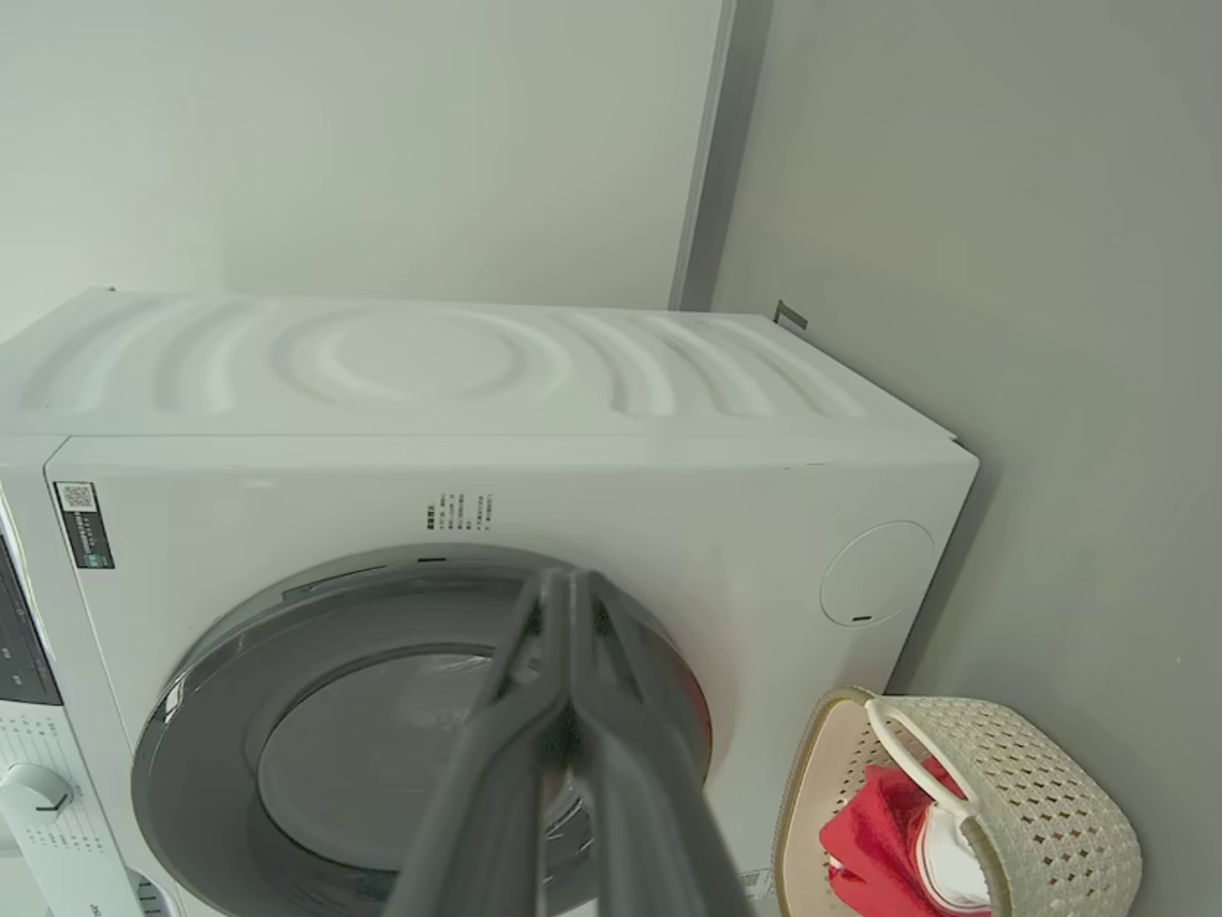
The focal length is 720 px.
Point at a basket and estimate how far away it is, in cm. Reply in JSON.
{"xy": [1048, 831], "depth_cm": 40.8}
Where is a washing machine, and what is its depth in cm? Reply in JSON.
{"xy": [226, 503], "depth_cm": 42.8}
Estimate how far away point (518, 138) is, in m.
0.935
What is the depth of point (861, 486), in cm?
52.1
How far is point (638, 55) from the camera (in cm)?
90.6
